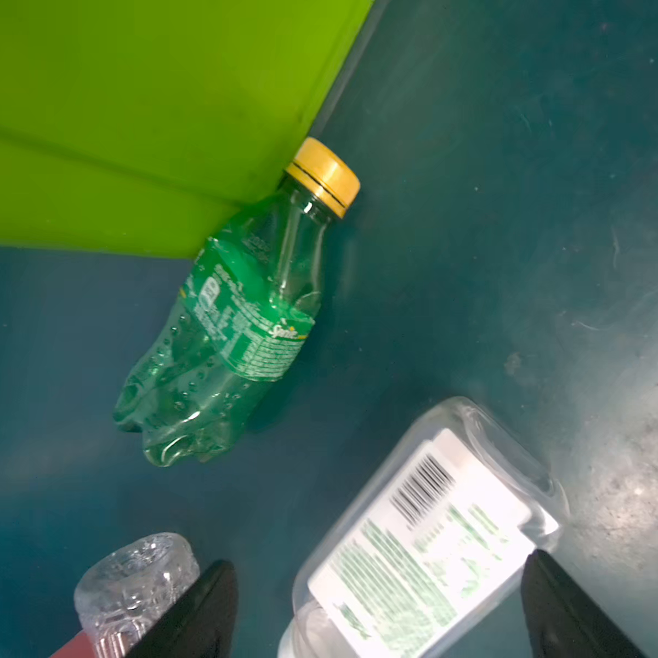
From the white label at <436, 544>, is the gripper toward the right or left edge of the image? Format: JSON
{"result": "left"}
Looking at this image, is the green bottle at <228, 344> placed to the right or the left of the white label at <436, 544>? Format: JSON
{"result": "left"}
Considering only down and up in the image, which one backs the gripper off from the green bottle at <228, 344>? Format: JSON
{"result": "down"}
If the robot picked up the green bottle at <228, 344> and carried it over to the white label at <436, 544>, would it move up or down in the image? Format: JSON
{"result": "down"}
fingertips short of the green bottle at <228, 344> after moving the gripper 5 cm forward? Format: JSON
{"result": true}
